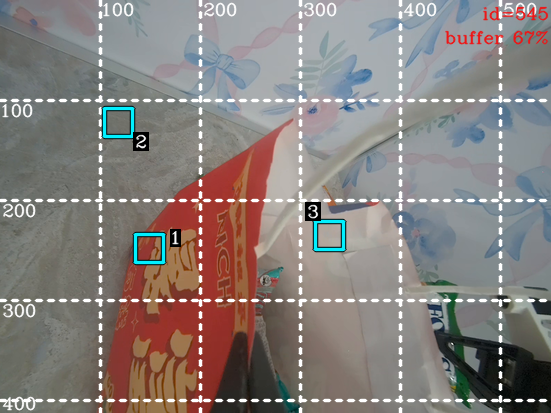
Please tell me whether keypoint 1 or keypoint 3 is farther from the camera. keypoint 3
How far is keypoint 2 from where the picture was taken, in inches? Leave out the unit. 12.7
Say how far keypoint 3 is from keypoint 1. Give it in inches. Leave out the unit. 6.1
